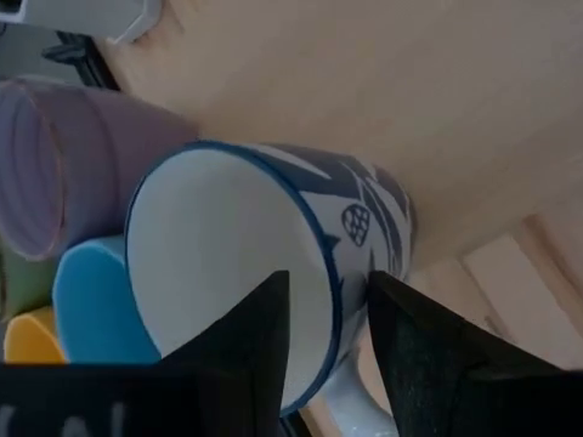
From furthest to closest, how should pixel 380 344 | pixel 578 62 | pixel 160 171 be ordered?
pixel 578 62 > pixel 160 171 > pixel 380 344

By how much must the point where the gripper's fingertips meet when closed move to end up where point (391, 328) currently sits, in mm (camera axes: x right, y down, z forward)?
(10, 4, -23)

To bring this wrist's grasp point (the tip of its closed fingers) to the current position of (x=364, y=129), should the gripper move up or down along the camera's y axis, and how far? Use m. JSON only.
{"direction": "up", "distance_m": 0.065}

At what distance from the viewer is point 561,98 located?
0.489ft

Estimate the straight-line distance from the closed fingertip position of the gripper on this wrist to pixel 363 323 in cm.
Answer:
1.2

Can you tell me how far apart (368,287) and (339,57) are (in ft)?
0.44

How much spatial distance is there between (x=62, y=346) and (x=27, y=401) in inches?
7.50

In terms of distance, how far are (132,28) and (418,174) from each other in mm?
422

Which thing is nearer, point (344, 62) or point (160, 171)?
point (160, 171)

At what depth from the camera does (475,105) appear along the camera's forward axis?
6.55 inches

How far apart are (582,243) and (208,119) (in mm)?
272

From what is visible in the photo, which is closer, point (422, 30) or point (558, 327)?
point (422, 30)

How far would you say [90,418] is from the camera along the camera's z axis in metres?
0.04

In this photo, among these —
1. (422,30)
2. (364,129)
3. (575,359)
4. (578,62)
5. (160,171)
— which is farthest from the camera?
(575,359)

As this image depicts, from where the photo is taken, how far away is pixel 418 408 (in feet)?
0.24

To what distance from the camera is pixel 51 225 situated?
0.20 metres

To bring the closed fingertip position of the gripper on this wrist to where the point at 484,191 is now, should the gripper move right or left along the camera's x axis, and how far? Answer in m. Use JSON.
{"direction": "right", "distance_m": 0.072}

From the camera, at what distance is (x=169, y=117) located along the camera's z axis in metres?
0.23

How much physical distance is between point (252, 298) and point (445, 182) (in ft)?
0.41

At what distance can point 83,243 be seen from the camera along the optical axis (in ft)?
0.61

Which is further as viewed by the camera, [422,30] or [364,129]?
[364,129]

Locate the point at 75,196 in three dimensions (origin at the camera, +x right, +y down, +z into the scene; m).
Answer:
(-0.094, -0.010, 0.172)

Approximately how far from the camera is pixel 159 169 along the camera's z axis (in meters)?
0.12

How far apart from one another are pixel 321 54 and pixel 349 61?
0.02 meters

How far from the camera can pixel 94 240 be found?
0.17 m

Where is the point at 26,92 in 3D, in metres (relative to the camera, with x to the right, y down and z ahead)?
(-0.120, -0.057, 0.180)

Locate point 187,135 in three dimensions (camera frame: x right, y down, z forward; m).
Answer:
(-0.063, -0.050, 0.240)
